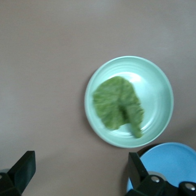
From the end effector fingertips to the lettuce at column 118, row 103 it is twenty centimetres.
